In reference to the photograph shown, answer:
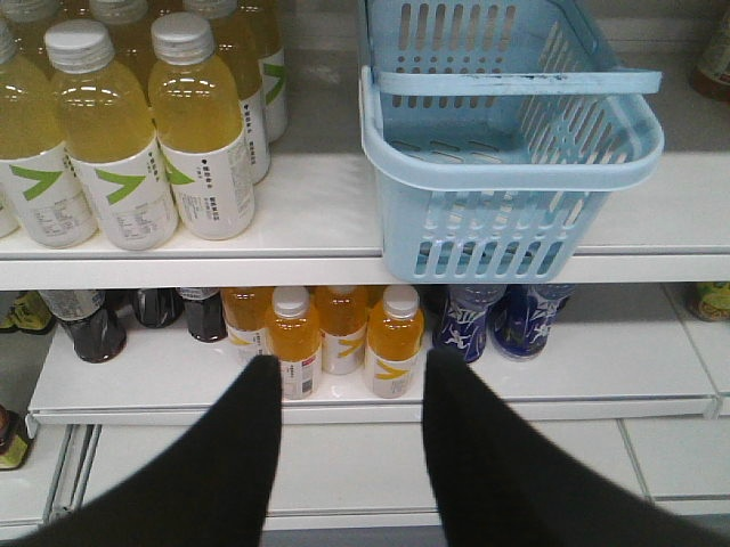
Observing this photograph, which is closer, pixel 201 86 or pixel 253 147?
pixel 201 86

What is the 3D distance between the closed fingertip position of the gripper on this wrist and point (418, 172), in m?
0.24

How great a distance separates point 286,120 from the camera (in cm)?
60.4

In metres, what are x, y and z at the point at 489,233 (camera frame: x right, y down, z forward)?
(0.101, -0.014, 0.414)

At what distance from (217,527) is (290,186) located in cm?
49.7

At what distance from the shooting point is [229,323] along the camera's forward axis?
670 mm

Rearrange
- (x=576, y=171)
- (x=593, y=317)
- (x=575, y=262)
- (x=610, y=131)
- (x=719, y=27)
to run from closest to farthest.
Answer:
(x=576, y=171) < (x=610, y=131) < (x=575, y=262) < (x=719, y=27) < (x=593, y=317)

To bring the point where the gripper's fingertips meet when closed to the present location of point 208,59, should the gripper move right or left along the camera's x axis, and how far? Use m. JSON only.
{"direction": "left", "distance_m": 0.100}

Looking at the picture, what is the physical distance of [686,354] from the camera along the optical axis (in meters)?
0.79

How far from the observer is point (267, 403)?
9.9 cm

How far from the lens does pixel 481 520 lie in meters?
0.08

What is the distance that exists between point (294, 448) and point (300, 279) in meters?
0.41

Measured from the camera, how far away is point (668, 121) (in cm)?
64.3

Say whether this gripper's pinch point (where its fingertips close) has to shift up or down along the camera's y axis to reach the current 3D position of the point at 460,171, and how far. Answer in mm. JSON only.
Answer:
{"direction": "up", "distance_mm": 79}

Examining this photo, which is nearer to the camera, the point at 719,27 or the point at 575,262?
the point at 575,262

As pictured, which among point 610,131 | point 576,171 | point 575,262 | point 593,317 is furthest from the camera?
point 593,317

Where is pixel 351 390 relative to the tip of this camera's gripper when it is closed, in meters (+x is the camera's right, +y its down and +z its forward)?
(-0.001, 0.152, 0.619)

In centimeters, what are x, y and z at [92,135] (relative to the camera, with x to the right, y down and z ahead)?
(-18.0, -8.2, 39.4)

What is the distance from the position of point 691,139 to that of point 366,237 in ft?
1.30

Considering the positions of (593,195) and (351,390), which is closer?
(593,195)

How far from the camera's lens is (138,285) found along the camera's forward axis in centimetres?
49.9

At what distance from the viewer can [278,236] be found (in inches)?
19.95

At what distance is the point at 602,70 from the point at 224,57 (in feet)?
0.95

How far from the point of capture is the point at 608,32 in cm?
71.9

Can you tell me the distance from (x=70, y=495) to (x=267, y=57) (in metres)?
0.59

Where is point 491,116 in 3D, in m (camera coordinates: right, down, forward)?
(0.149, -0.146, 0.605)

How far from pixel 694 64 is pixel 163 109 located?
670mm
